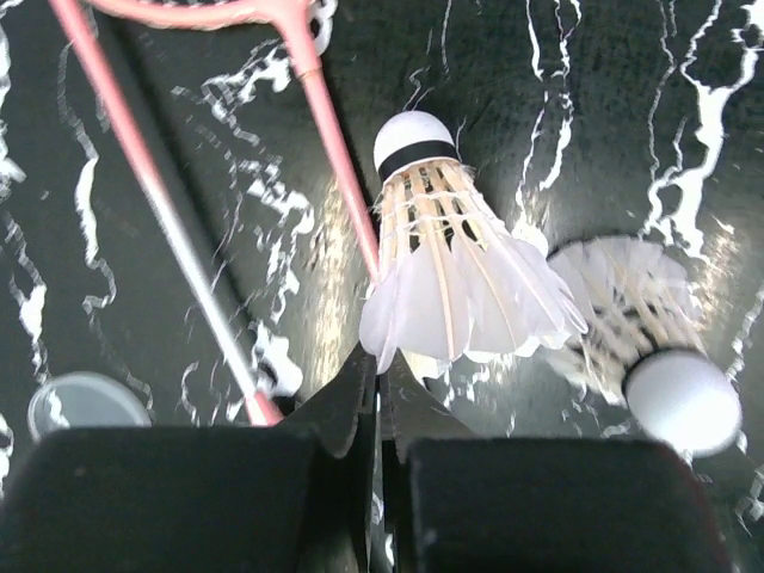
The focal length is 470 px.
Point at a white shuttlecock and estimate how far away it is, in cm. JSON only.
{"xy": [462, 287], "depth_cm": 12.1}
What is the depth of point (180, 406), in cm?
24.0
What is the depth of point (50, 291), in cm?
22.5
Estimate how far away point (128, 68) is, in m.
0.18
